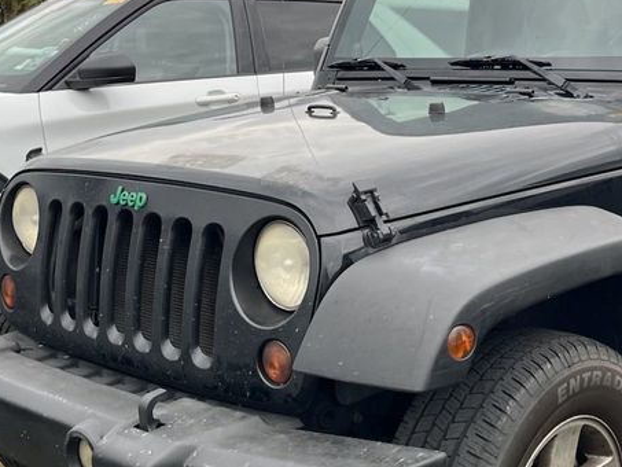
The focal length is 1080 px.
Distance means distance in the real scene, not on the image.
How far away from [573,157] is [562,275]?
488 millimetres

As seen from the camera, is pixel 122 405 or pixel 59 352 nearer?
pixel 122 405

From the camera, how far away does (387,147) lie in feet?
8.71

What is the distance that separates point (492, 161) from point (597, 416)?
67 cm

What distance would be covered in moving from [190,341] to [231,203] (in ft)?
1.07

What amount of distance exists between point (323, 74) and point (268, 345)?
1.86 meters

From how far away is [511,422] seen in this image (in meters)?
2.28

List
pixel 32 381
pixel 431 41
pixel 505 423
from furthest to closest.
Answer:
pixel 431 41 > pixel 32 381 > pixel 505 423

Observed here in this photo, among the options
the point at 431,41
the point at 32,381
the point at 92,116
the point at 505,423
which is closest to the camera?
the point at 505,423

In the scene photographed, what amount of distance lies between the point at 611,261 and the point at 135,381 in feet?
3.90

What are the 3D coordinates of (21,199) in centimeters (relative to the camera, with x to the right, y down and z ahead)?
(-80, -9, 311)

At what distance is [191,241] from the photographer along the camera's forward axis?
2.49 metres

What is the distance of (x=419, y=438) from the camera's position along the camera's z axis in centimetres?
232

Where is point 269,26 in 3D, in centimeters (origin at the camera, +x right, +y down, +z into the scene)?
(-23, -121, 651)

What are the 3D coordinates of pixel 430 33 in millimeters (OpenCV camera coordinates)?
(418, -694, 3783)

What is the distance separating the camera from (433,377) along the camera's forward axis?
2.07 meters

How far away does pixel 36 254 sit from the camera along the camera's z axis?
9.62 feet

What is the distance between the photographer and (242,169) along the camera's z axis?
8.28 ft

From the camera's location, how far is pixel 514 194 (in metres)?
2.58

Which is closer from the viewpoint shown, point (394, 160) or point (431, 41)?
point (394, 160)

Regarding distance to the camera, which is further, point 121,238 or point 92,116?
point 92,116

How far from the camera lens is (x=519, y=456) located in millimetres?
2304

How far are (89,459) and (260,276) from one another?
21.2 inches
